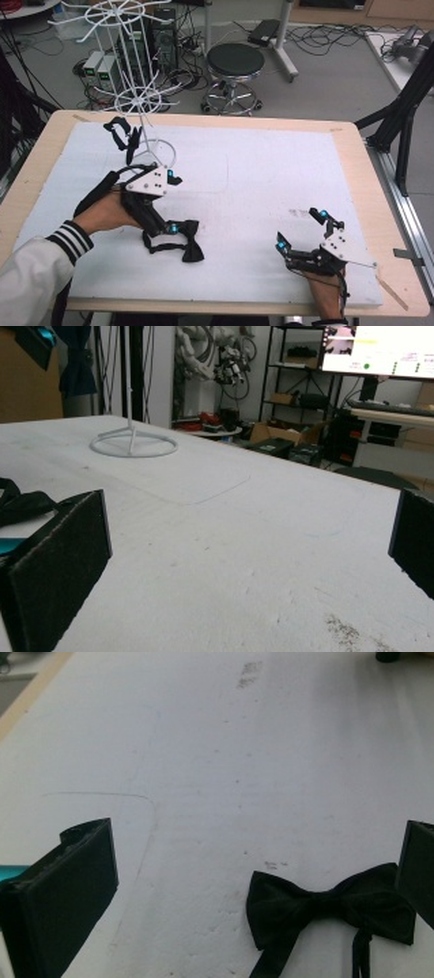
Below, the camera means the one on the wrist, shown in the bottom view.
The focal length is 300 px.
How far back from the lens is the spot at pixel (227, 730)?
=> 29.7 centimetres.
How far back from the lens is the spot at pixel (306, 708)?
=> 29.2 centimetres.
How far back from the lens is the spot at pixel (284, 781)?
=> 24.8 centimetres.
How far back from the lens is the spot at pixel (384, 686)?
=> 28.8 centimetres.
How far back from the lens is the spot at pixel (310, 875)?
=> 20.1 centimetres.
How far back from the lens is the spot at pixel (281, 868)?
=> 20.8 centimetres.
